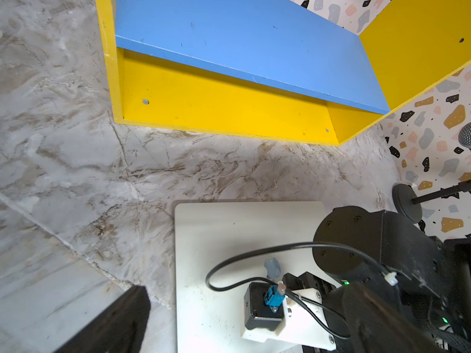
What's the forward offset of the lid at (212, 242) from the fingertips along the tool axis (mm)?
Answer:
173 millimeters
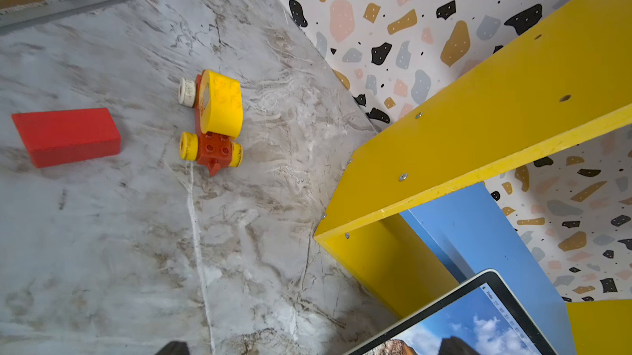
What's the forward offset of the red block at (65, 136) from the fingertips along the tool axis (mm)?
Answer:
138 millimeters
